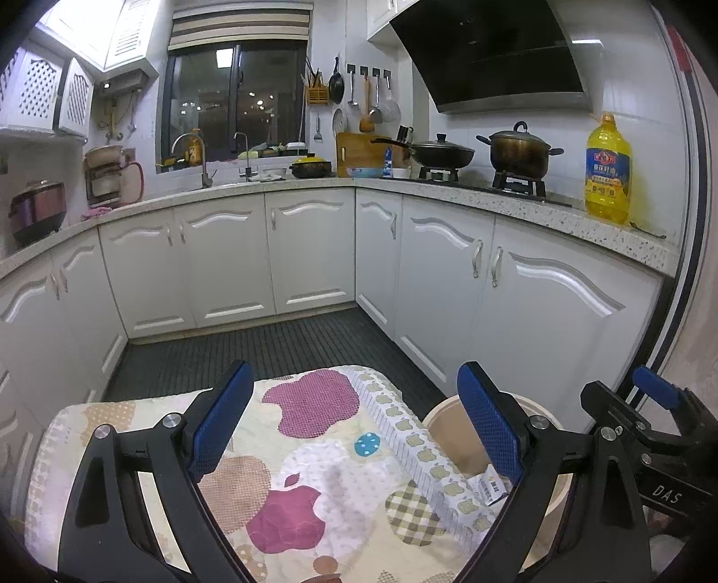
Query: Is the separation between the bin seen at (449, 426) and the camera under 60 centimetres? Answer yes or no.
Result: Yes.
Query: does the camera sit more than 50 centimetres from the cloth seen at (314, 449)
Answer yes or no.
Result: No.
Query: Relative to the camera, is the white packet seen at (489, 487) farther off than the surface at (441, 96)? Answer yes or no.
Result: No.
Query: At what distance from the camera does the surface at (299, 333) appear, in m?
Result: 1.415 metres.
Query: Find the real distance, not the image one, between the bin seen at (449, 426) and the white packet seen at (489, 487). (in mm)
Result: 161 millimetres.
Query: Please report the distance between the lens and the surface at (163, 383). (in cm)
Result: 97.4 centimetres.
